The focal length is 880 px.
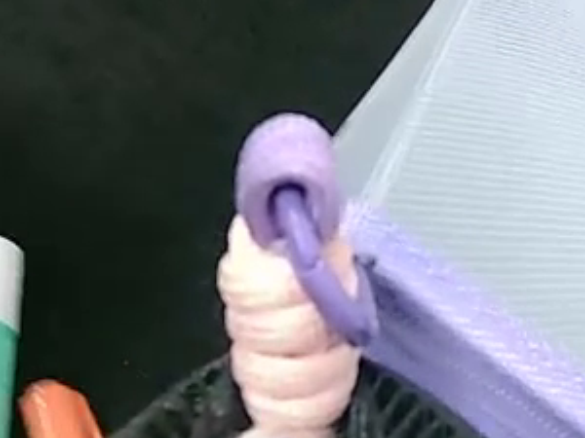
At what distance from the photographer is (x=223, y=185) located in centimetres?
26.0

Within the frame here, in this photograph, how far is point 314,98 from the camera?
0.280 m

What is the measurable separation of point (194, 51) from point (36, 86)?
0.048 metres

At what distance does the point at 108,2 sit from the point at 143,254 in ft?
0.280

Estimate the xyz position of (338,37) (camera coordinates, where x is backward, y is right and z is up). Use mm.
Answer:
(-294, 15, 59)

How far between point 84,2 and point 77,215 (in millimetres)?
73

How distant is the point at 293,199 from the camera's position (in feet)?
0.349

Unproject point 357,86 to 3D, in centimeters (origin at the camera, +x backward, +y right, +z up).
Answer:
(-28.6, 2.1, 4.3)

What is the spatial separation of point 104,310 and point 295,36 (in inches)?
4.40

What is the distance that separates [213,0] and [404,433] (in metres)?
0.208

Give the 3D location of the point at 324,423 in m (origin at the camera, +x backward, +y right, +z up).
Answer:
(-0.116, 0.004, -0.027)

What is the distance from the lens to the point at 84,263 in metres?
0.240

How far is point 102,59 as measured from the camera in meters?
0.271

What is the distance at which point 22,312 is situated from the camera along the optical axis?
231 mm

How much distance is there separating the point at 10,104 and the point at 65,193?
32mm

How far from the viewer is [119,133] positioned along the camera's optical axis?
261 millimetres

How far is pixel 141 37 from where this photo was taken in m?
0.277

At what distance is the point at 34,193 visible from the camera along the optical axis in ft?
0.810
